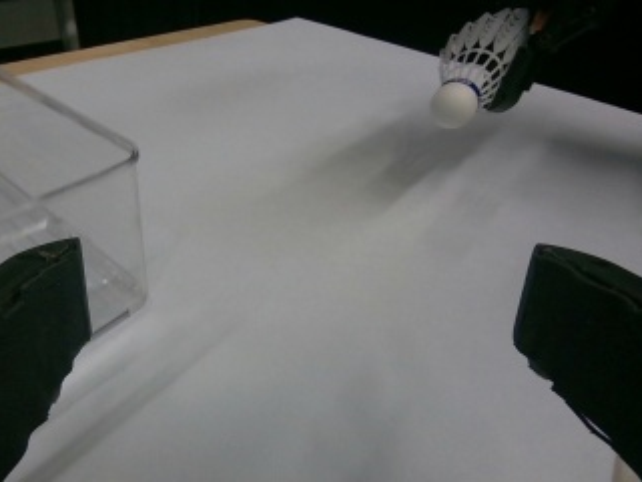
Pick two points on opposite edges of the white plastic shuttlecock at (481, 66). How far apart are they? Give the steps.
Physical size ≈ 3.9 cm
Edges: (446, 46), (500, 77)
Apparent size = √((500 - 446)² + (77 - 46)²) = 62 px
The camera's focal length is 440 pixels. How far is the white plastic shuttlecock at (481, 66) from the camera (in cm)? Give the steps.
Depth = focal length × physical size / apparent size = 440 × 3.9 / 62 = 27.7 cm
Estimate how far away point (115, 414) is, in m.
0.164
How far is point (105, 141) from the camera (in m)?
0.169
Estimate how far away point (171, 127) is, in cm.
34.9
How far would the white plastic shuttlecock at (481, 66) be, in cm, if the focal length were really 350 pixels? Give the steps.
Depth = focal length × physical size / apparent size = 350 × 3.9 / 62 = 22.0 cm
